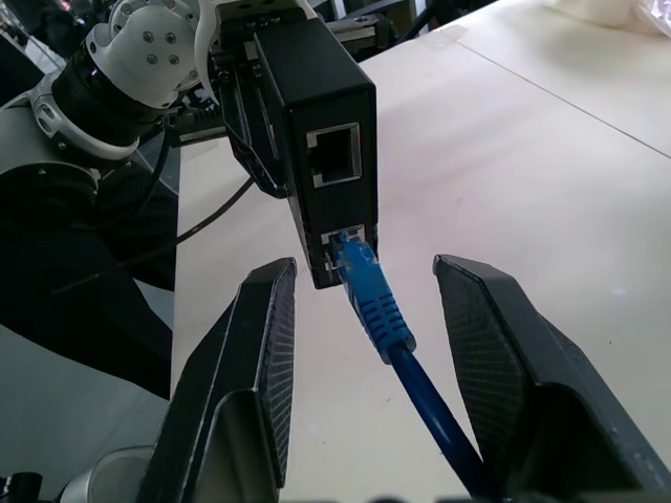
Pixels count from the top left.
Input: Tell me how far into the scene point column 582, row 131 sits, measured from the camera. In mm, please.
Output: 349 millimetres
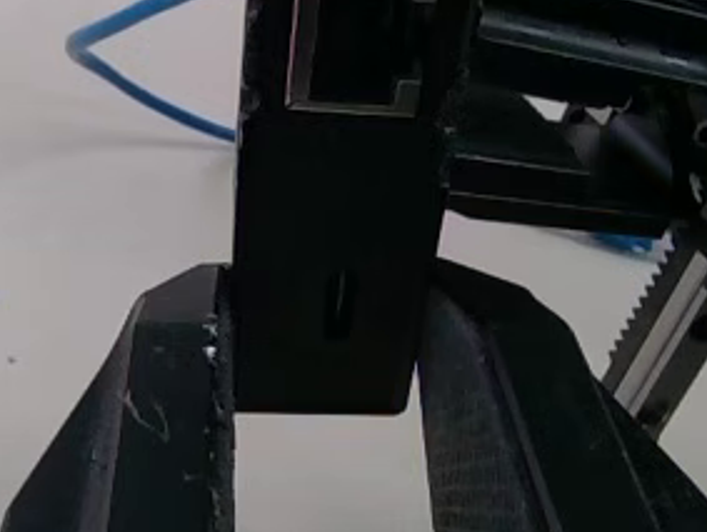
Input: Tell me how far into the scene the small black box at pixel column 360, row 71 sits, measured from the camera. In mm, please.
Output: 86 millimetres
